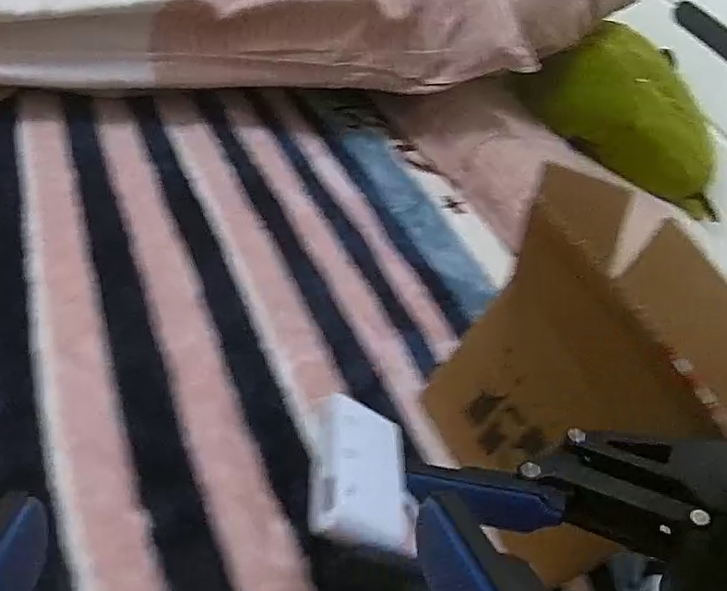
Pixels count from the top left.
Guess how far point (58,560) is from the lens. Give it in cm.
18.7 cm.
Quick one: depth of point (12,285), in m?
The depth is 0.273 m.
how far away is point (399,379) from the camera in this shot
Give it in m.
Somewhere near 0.375 m.
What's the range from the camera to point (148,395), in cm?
Looks like 27.1 cm.
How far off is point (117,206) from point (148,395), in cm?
approx 16.5 cm
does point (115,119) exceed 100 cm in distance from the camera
nope
